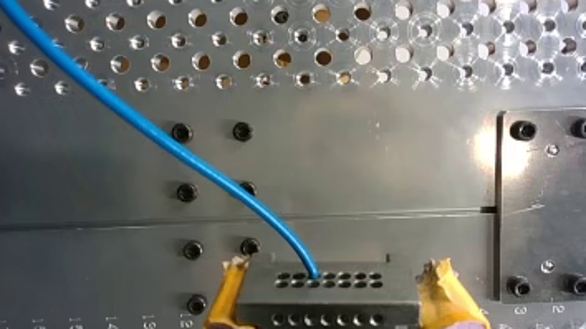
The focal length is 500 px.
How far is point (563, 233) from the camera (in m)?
0.26
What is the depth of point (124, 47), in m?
0.24
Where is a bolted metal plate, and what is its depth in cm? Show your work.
Location: (548, 176)
Edge pixels: (549, 109), (549, 301)
Size in the image = 301 - 109 = 192 px
True size ≈ 9.9 cm
Depth = focal length × true size / size in the image = 500 × 9.9 / 192 = 25.8 cm
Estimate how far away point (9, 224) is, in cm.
26.0
